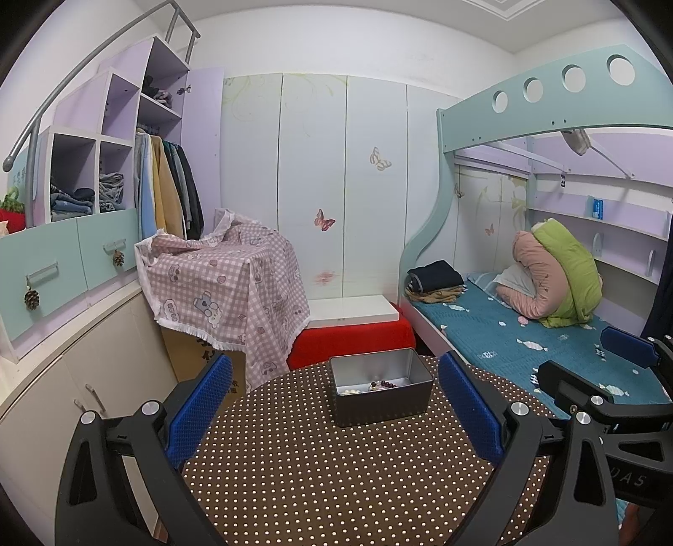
What is the depth value of the pink checked cloth @ column 223, row 286? Say it as you would aloud. -> Eight hundred one millimetres
Tell me the distance between the teal quilted sheet @ column 497, row 336 and the cardboard box @ column 197, row 357. Say it as you would aloud. -> One thousand three hundred forty-three millimetres
What distance is the red upholstered block @ column 351, row 339 from the camera at? Say it as you would aloud. -> One thousand three hundred seventy-seven millimetres
Find out if the cardboard box @ column 197, row 357 is farther than 1600 millimetres from the camera -> No
What's the distance from my viewpoint to the teal quilted sheet @ column 497, row 336? Say it as you would aloud. -> One thousand fifty-seven millimetres
